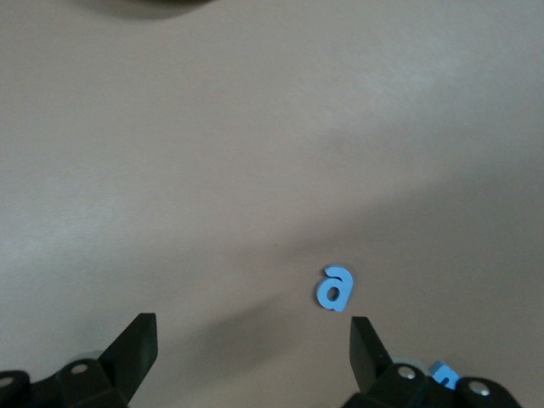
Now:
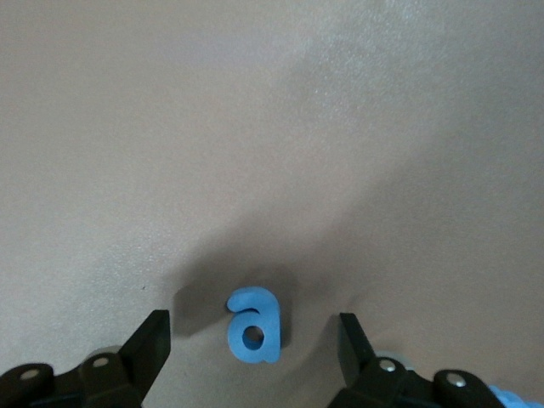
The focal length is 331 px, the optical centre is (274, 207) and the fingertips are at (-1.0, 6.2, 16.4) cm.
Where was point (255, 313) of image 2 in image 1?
[339, 280]
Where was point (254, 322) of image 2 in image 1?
[337, 285]
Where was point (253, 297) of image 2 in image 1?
[341, 271]
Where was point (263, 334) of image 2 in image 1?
[339, 294]
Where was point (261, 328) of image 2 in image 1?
[339, 290]
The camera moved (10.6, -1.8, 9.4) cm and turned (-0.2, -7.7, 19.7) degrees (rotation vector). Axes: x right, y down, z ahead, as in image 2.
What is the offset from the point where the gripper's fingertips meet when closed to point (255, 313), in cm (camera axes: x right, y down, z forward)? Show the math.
In image 1: (339, 280)
Lens distortion: small
With the camera's turn undone = (339, 280) rotated by (0.2, 7.7, -19.7) degrees = (408, 247)
Shift in x = 408 - 255 = 153 px
Pixels from centre = 408 - 274 = 134 px
Depth = (focal length * move right - pixels from centre * move ahead) / shift = (331 * 10.6 - 134 * 9.4) / 153 = (3508.6 - 1259.6) / 153 = 2249 / 153 = 14.7 cm
Right of the camera = (x - centre x) * depth / focal length = (255 - 274) * 14.7 / 331 = -0.8 cm
Down from the camera = (y - centre y) * depth / focal length = (313 - 207) * 14.7 / 331 = 4.7 cm
From the fingertips = (right, down, depth) - fingertips = (-0.8, 4.7, 14.7) - (-1.0, 6.2, 16.4) = (0.2, -1.5, -1.7) cm
Between the fingers? maybe
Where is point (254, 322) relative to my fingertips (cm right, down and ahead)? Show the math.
In image 1: (337, 285)
Lens distortion: small
With the camera's turn undone = (337, 285) rotated by (0.2, 7.7, -19.7) degrees = (407, 252)
Shift in x = 407 - 254 = 153 px
Pixels from centre = 407 - 274 = 133 px
Depth = (focal length * move right - pixels from centre * move ahead) / shift = (331 * 10.6 - 133 * 9.4) / 153 = (3508.6 - 1250.2) / 153 = 2258.4 / 153 = 14.8 cm
Right of the camera = (x - centre x) * depth / focal length = (254 - 274) * 14.8 / 331 = -0.9 cm
Down from the camera = (y - centre y) * depth / focal length = (322 - 207) * 14.8 / 331 = 5.1 cm
From the fingertips = (right, down, depth) - fingertips = (-0.9, 5.1, 14.8) - (-1.0, 6.2, 16.4) = (0.1, -1.1, -1.6) cm
Between the fingers? maybe
